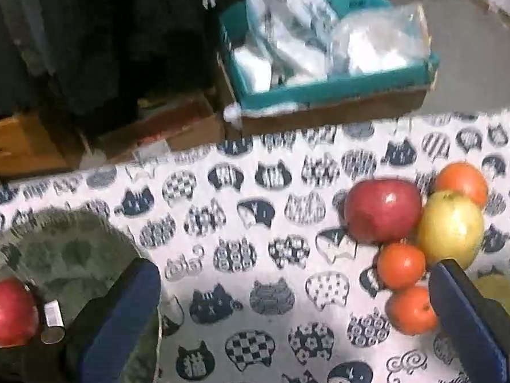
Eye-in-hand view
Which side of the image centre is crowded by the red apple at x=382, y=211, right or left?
Right.
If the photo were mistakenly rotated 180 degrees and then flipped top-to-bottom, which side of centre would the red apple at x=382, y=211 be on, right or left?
Left.
